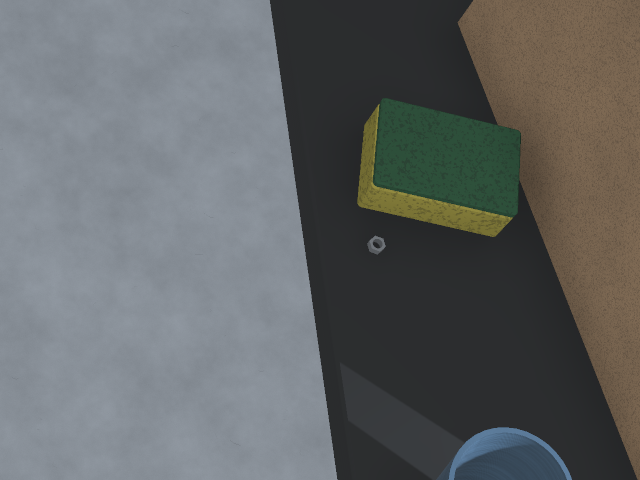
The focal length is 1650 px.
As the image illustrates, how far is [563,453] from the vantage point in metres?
1.029

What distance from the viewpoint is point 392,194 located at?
103.6 centimetres

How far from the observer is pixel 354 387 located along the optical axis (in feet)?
3.295

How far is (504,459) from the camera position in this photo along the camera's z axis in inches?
36.93

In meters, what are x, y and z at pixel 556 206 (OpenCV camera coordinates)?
(0.153, -0.022, 1.066)

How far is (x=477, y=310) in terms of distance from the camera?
3.452 feet

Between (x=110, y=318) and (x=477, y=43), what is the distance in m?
0.855

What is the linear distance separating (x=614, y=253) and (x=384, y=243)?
144 millimetres

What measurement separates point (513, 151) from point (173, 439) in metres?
0.868

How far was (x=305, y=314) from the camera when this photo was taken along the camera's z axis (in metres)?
1.947

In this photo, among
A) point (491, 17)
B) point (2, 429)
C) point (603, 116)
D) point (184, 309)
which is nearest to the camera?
point (603, 116)

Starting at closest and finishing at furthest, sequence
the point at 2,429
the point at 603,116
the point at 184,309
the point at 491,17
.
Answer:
the point at 603,116, the point at 491,17, the point at 2,429, the point at 184,309

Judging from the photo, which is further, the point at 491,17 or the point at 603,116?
the point at 491,17

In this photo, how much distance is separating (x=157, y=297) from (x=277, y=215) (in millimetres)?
189

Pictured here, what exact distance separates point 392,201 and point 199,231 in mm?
925

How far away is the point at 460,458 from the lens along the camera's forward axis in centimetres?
91.7

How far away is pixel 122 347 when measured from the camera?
186.1 cm

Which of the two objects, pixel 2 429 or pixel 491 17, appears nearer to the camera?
pixel 491 17

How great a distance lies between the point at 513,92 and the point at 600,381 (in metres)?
0.198

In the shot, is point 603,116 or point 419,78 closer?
point 603,116

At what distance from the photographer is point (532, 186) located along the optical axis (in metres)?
1.089

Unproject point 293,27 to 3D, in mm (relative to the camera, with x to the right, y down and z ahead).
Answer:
(-18, -141, 1099)

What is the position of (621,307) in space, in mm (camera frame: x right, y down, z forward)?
(186, 42, 1018)
